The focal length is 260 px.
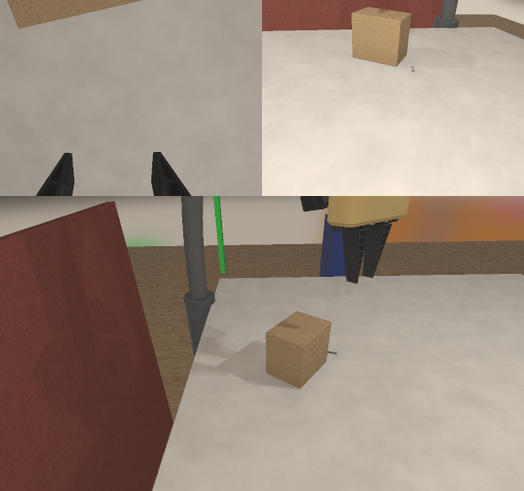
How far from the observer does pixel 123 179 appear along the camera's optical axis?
1.358 feet

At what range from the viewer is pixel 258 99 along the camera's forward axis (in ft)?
1.132

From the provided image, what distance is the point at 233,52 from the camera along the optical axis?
30.9 centimetres

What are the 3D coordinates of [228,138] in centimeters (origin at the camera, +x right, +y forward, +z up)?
(13.7, 37.7, -5.6)

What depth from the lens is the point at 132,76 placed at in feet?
1.051

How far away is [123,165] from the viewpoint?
39.8cm

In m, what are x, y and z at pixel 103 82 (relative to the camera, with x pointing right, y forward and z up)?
(-0.035, 0.323, 0.020)

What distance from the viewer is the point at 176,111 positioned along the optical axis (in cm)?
35.0

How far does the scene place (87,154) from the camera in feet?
1.261

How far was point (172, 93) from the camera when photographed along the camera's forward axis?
0.335 metres

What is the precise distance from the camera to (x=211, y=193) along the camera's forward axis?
43.5cm

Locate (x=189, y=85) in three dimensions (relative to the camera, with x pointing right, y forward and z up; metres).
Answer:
(0.074, 0.330, 0.016)
